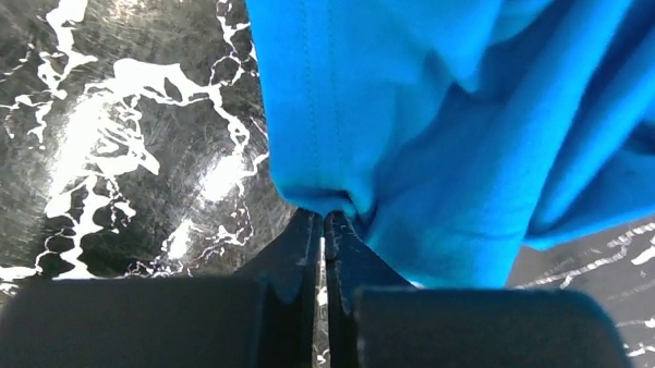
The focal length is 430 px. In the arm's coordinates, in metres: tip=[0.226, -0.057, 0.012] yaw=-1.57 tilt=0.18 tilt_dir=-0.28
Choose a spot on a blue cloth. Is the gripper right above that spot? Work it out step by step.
Blue cloth: pixel (467, 51)
Going straight down, the gripper lands at: (323, 202)
Offset right in the image ≈ 0.035 m
Offset up in the image ≈ 0.064 m
Image right, in the arm's axes = (cos(yaw), sin(yaw)) = (cos(-1.57), sin(-1.57)) = (0.001, -1.000)
Image up, in the arm's axes = (-sin(yaw), cos(yaw)) = (1.000, 0.001)
Move = offset right × image right + offset up × image up = 0.035 × (0.001, -1.000) + 0.064 × (1.000, 0.001) = (0.064, -0.035) m
New position = tip + move = (0.226, -0.057) + (0.064, -0.035) = (0.290, -0.092) m
Distance to move = √(0.064² + (-0.035)²) = 0.073 m
Lined up (within 0.02 m)? 0.073 ≥ 0.02, so no
